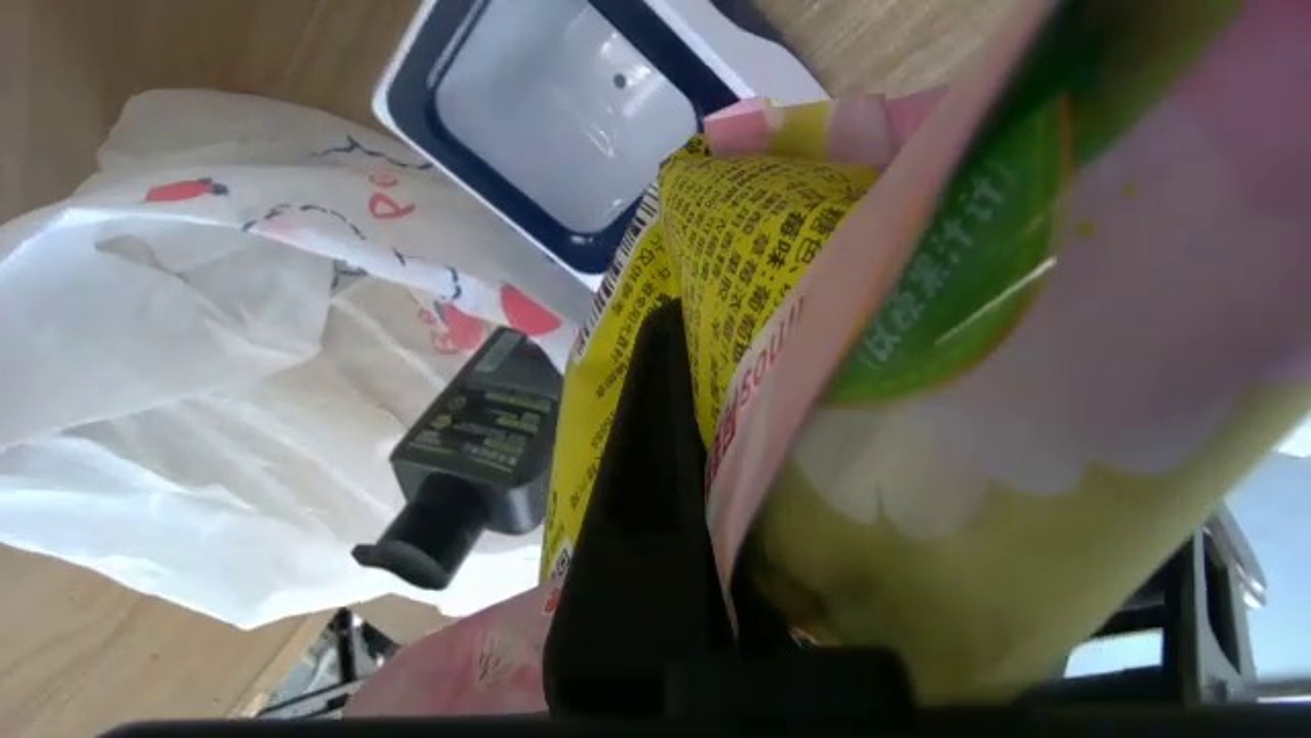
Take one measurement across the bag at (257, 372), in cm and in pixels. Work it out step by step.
Actual size ≈ 22.5 cm
Opposite edges: (176, 602), (346, 121)
Apparent size = √((346 - 176)² + (602 - 121)²) = 510 px
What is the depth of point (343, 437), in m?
0.40
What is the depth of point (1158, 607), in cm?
46.6
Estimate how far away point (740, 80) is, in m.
0.18
